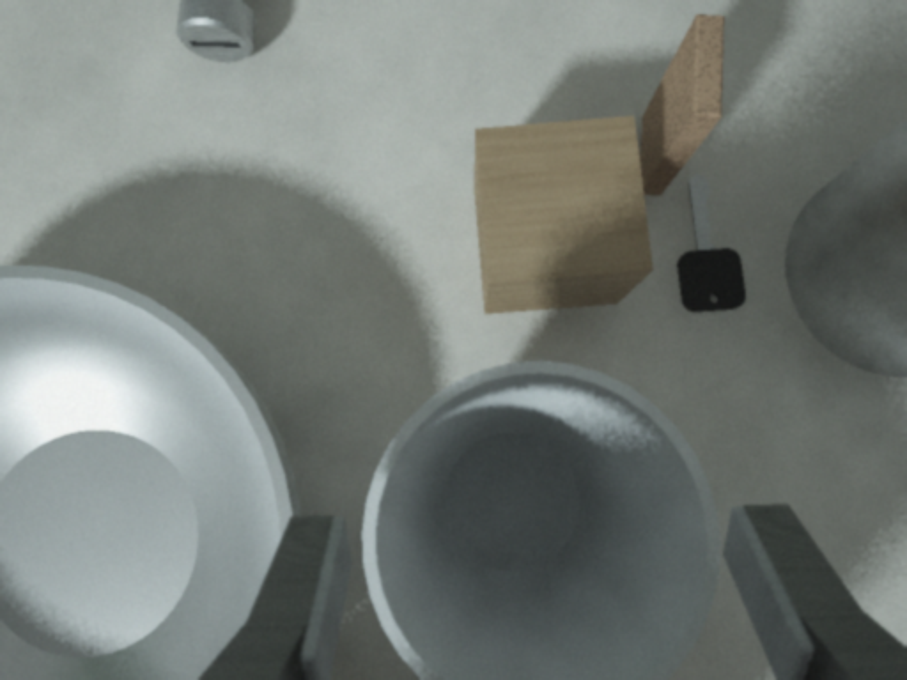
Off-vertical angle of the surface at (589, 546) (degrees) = 7
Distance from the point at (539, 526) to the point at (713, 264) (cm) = 13
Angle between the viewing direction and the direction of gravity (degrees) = 9
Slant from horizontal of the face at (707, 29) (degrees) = 2
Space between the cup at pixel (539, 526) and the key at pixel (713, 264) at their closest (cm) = 8
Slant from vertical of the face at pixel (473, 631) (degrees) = 7
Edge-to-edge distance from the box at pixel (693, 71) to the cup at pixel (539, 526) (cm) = 10
